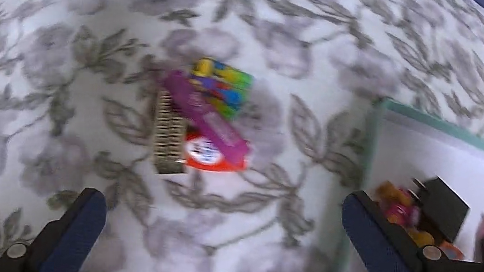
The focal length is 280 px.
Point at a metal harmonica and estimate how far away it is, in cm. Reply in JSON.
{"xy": [168, 138], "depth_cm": 18.0}
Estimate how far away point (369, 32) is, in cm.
25.9
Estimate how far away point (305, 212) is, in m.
0.196
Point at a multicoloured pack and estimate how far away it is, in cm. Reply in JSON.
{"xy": [226, 82], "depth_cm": 20.1}
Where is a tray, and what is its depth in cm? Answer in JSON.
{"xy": [457, 136], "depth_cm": 19.8}
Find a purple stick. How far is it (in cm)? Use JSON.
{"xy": [203, 124], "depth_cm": 18.6}
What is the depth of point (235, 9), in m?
0.262
